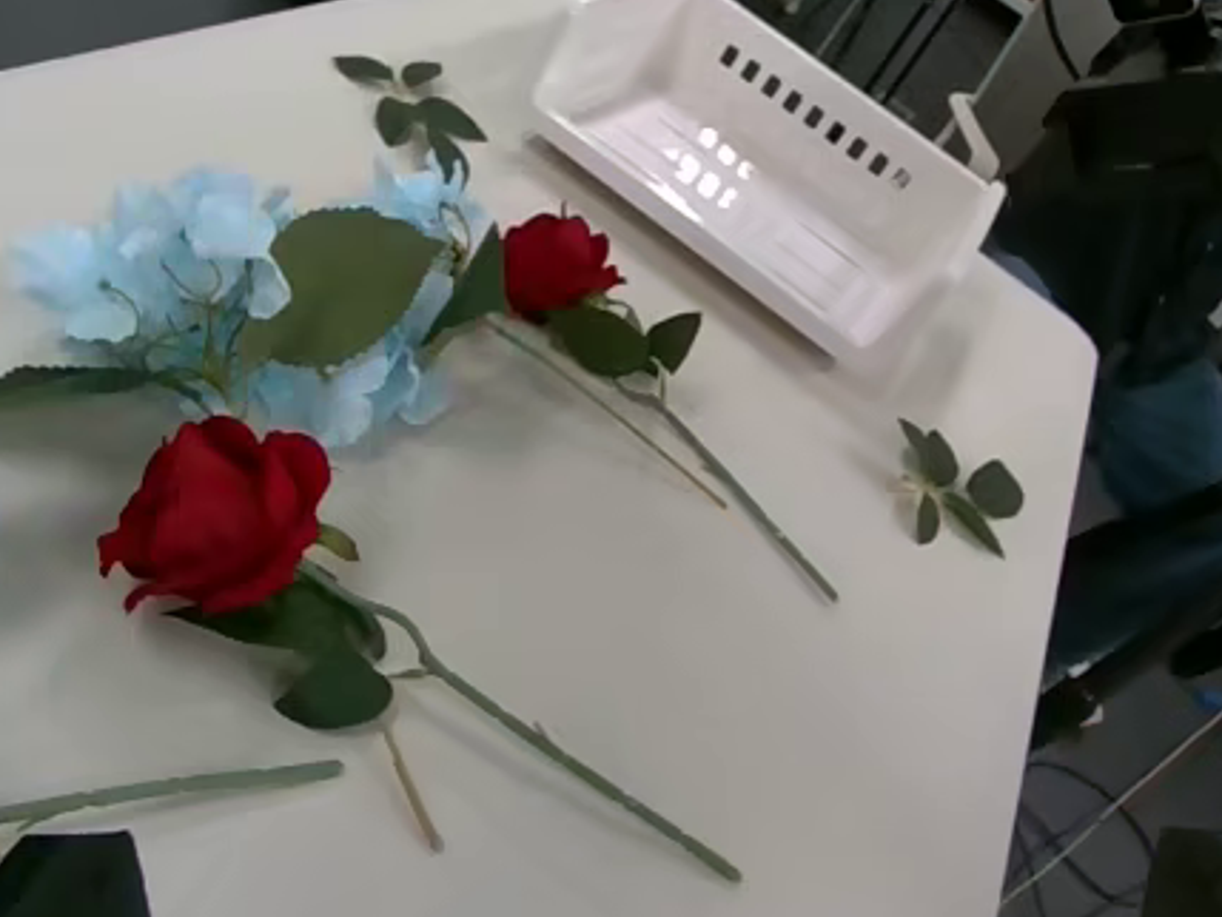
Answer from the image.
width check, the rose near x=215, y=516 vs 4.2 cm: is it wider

Yes.

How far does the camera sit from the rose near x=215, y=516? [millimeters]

435

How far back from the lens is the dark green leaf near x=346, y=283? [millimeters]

528

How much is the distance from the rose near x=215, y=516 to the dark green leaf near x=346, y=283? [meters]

0.134

